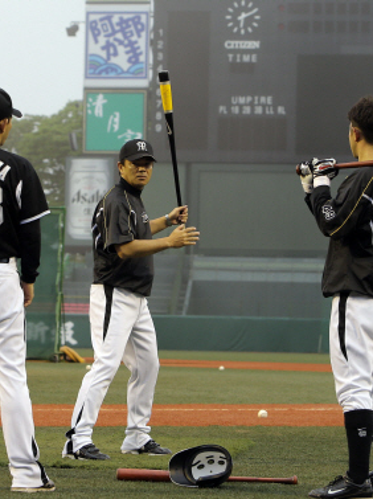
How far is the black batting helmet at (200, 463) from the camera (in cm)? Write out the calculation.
Opposite edges: (168, 465), (232, 465)
Real size ≈ 33.3 cm
Apparent size = 232 - 168 = 64 px
Focal length ≈ 1670 px
Depth = focal length · real size / apparent size = 1670 · 33.3 / 64 = 868.9 cm
